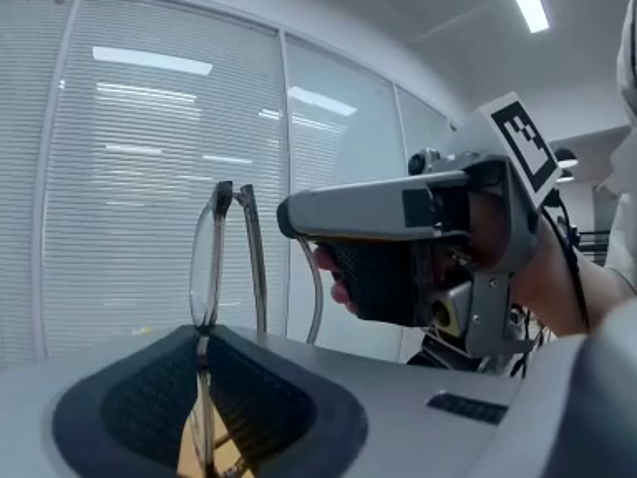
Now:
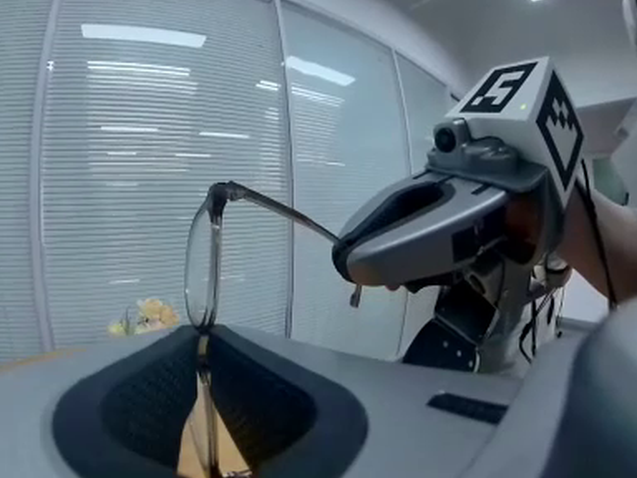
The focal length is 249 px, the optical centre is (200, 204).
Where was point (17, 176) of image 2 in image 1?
[23, 190]
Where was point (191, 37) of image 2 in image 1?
[198, 65]
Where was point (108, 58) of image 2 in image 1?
[117, 81]
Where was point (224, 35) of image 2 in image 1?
[230, 65]
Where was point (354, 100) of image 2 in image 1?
[354, 130]
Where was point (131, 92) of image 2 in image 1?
[138, 115]
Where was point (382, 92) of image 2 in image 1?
[381, 122]
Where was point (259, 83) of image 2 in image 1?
[262, 112]
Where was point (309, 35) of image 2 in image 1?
[312, 68]
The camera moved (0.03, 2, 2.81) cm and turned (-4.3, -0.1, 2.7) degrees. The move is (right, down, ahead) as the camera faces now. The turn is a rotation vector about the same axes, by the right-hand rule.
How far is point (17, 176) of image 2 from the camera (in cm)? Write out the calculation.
In image 1: (23, 190)
Lens distortion: too large to triangulate
Depth ≈ 80.4 cm
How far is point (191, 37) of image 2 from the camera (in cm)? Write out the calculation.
In image 1: (198, 65)
Lens distortion: too large to triangulate
Depth ≈ 99.4 cm
